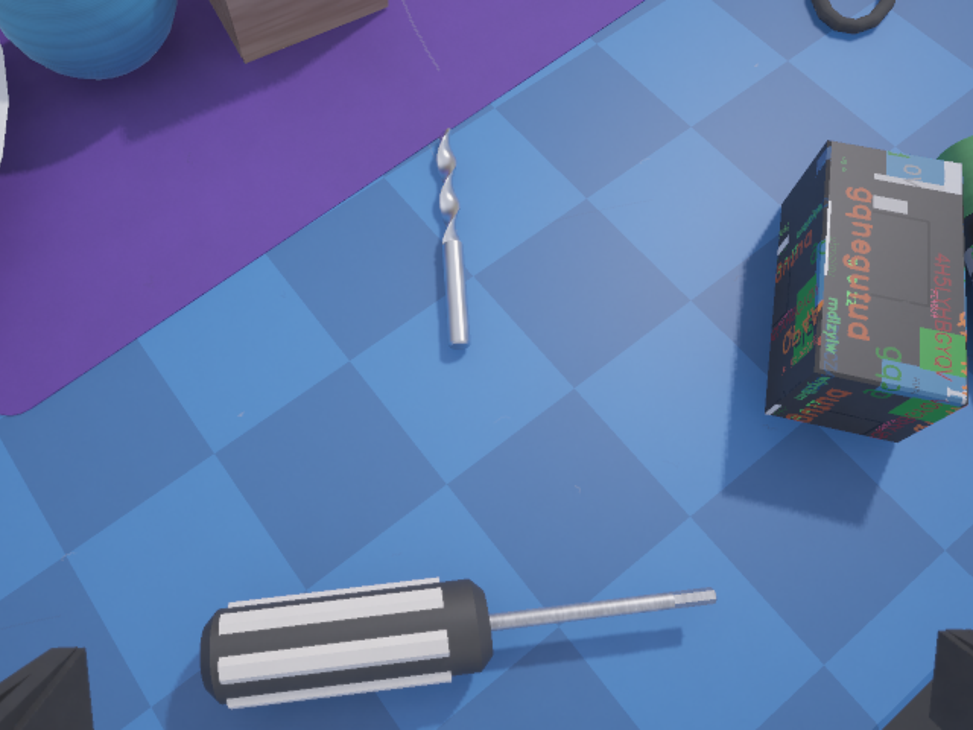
Aligning the claw with the box @ (870,294) in the gripper frame takes 4 inches to the right and 1 inch up.
To face the point at (940,391) head-on, the hand should translate 4 inches to the right and 0 inches up.
Measured at the fingertips, my distance to the drill bit @ (452,251) is 6 inches.
Compared with the jaws, the screwdriver @ (376,637) is off to the left.
Measured from the fingertips, the point at (686,438) is 6 inches away.
The box @ (870,294) lies at roughly 7 inches from the camera.
In the pointing direction, the distance still to close between the jaws and the screwdriver @ (376,637) is 3 inches.
The TCP must translate sideways to align with the point at (192,519), by 3 inches to the left.
